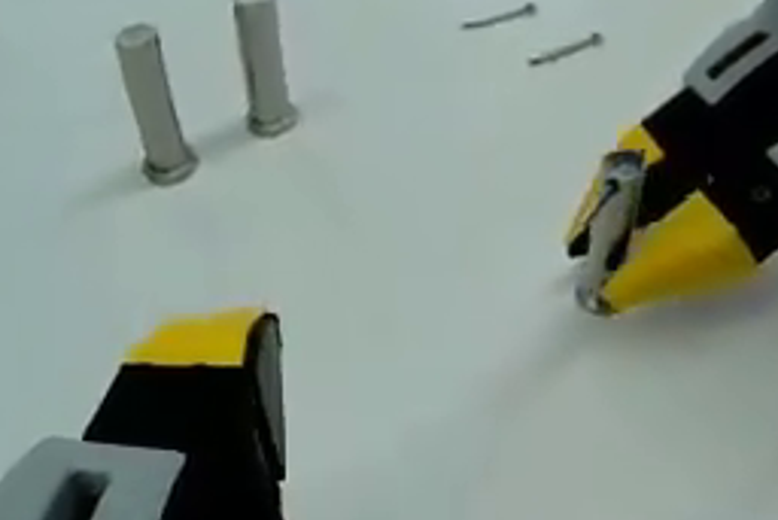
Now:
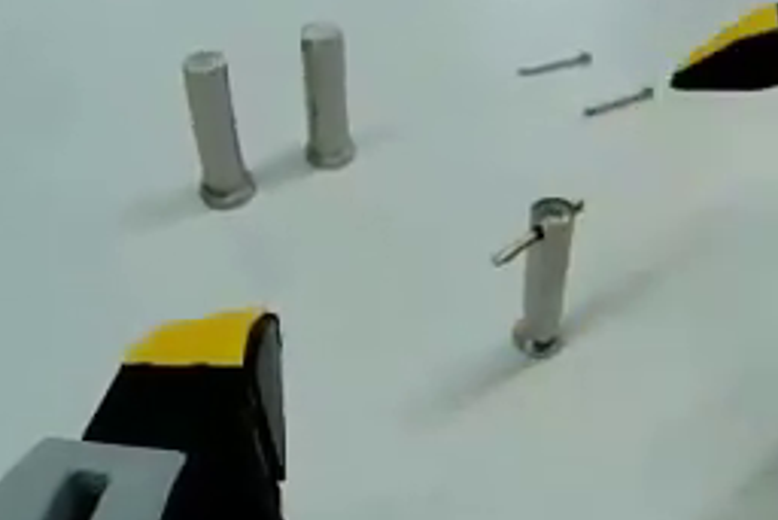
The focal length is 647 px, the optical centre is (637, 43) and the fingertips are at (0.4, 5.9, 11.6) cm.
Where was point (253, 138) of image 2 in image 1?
[192, 111]
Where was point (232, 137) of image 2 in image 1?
[170, 111]
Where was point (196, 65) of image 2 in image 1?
[128, 39]
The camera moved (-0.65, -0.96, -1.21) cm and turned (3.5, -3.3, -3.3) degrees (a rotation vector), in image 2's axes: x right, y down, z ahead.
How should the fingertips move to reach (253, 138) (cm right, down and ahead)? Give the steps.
Same point in image 1: (192, 111)
Lens distortion: too large to triangulate
Depth by eye ≈ 27.2 cm
Right of the camera ≈ -18.6 cm
Down from the camera ≈ 4.6 cm
From the fingertips = (right, down, depth) − fingertips = (-18.6, 4.6, 27.2) − (0.4, 5.9, 11.6) = (-19.0, -1.3, 15.6) cm
Is that point where the fingertips would close? no
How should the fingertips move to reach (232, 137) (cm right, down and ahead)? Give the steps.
Same point in image 1: (170, 111)
Lens distortion: too large to triangulate
Depth by eye ≈ 22.6 cm
Right of the camera ≈ -16.6 cm
Down from the camera ≈ 3.8 cm
From the fingertips = (right, down, depth) − fingertips = (-16.6, 3.8, 22.6) − (0.4, 5.9, 11.6) = (-17.0, -2.1, 11.0) cm
Is that point where the fingertips would close? no
